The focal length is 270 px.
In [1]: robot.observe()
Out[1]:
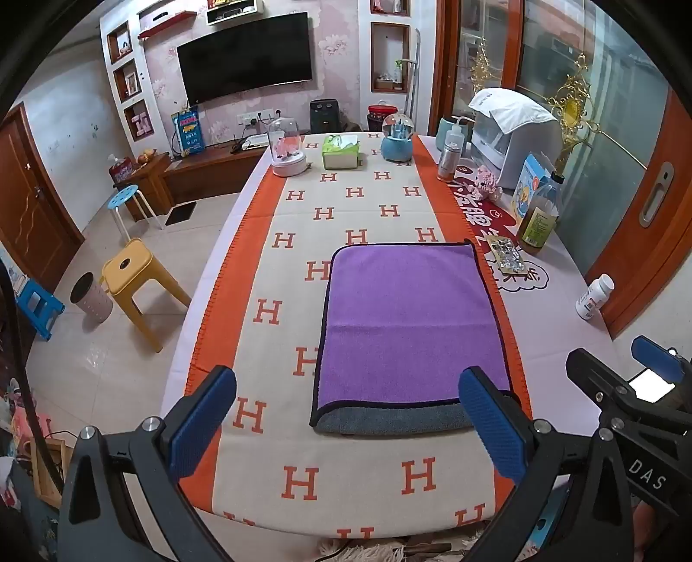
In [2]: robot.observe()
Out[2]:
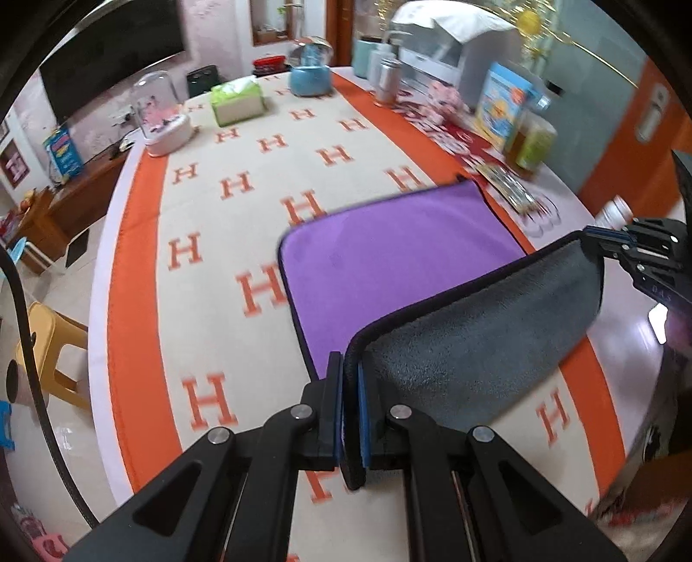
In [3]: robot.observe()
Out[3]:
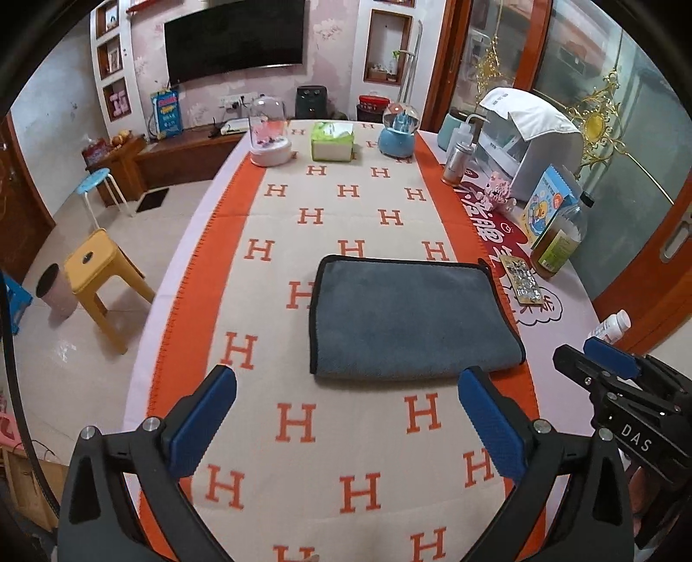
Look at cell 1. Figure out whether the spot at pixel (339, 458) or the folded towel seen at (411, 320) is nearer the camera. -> spot at pixel (339, 458)
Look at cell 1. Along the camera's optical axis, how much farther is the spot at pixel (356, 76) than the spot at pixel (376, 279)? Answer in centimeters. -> 112.4
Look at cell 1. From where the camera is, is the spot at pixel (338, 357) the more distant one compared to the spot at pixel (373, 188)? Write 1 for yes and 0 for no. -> 0
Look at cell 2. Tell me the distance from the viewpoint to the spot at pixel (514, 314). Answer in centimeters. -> 16.4
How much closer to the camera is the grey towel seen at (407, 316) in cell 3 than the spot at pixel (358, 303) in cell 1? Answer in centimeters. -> 8.0
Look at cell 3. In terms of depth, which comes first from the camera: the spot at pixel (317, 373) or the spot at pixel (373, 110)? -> spot at pixel (317, 373)
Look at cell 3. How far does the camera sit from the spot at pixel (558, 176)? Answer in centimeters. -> 39.0
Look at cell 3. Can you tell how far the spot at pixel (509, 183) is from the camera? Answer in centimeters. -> 56.6
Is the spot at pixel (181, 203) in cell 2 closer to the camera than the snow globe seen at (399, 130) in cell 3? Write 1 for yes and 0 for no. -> 1
